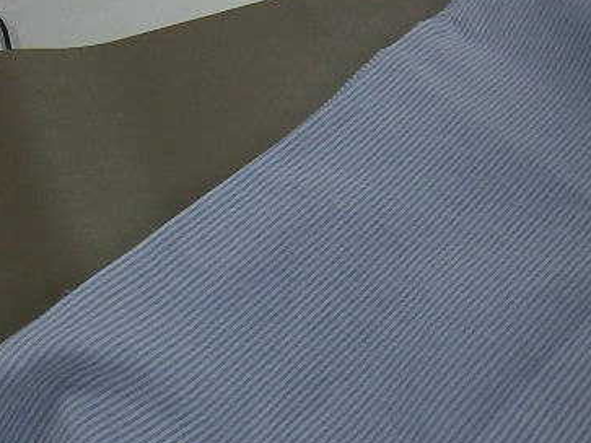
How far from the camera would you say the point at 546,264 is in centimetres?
30.1

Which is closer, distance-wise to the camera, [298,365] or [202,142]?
[298,365]

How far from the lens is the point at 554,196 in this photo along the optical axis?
0.321 meters

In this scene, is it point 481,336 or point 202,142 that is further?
point 202,142

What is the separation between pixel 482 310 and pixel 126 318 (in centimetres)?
13.2

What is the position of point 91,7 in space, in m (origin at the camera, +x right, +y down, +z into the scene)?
(-0.142, -0.150, 0.531)

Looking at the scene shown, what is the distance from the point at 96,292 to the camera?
26.3 cm

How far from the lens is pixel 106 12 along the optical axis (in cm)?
52.9

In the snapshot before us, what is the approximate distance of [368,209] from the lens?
0.314 m

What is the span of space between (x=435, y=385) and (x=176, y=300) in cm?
9.7

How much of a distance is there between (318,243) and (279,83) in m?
0.090

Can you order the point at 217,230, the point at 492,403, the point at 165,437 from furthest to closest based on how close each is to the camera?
the point at 217,230
the point at 492,403
the point at 165,437

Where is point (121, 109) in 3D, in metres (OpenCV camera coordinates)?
(-0.078, -0.050, 0.337)

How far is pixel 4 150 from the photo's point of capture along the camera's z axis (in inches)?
12.64

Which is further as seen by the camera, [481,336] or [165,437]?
[481,336]

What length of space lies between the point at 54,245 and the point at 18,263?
0.015 metres

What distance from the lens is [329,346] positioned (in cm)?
27.7

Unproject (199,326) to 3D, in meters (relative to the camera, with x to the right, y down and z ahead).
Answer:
(-0.034, 0.038, 0.269)

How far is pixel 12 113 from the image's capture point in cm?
33.2

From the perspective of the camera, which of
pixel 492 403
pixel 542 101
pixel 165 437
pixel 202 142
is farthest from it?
pixel 542 101

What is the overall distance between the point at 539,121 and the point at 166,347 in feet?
0.645

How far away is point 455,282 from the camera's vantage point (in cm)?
29.4

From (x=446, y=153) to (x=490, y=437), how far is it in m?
0.125
